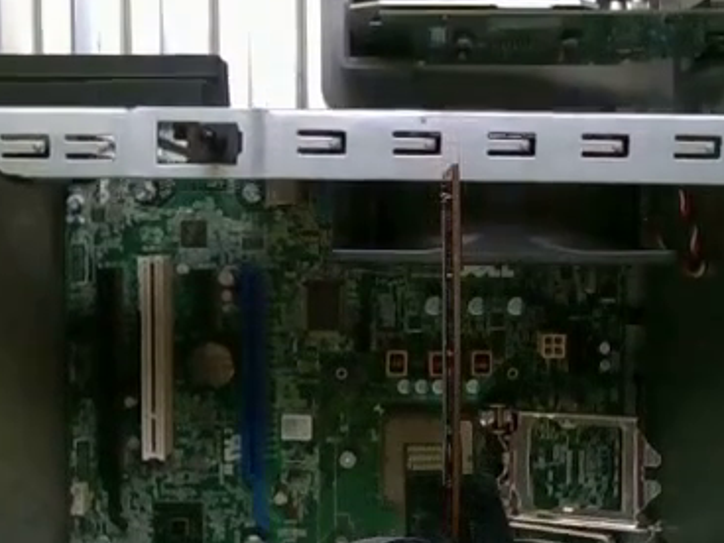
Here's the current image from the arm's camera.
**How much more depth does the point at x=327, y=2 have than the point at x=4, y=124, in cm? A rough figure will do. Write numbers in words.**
Sixteen centimetres.

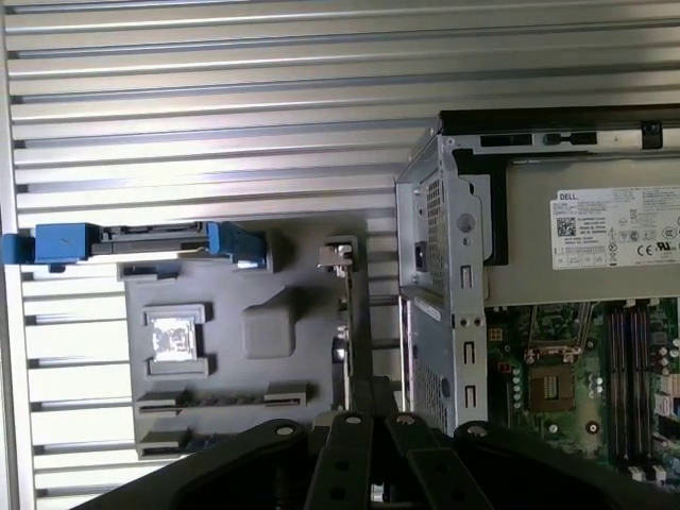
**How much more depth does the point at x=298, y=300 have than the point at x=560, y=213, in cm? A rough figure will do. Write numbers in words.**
Fifteen centimetres.

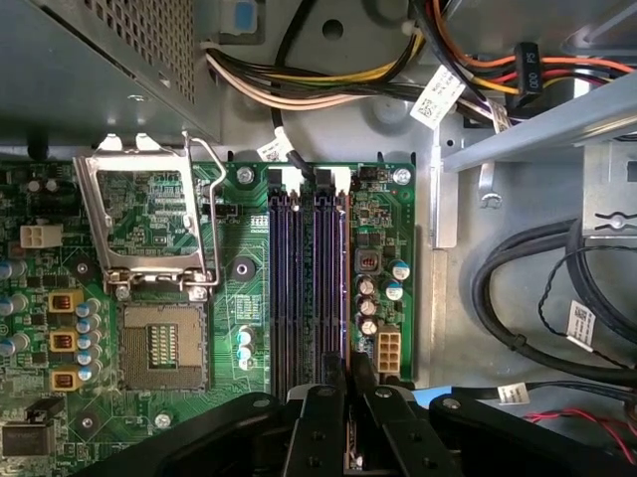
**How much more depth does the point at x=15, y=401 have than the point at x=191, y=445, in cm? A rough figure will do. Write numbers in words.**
Ten centimetres.

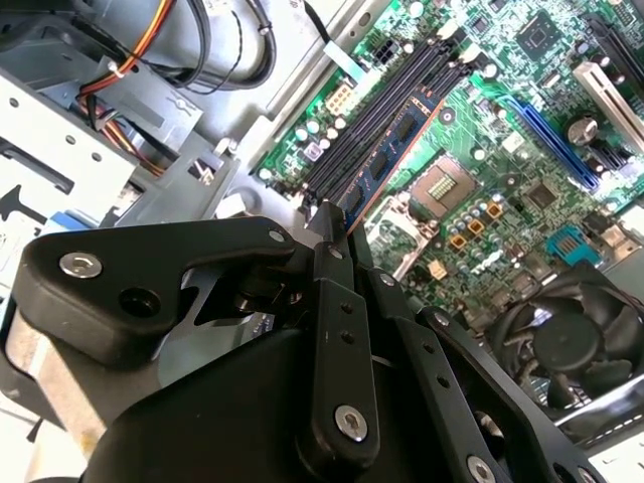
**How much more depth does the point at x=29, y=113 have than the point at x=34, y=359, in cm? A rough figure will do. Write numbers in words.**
Seven centimetres.

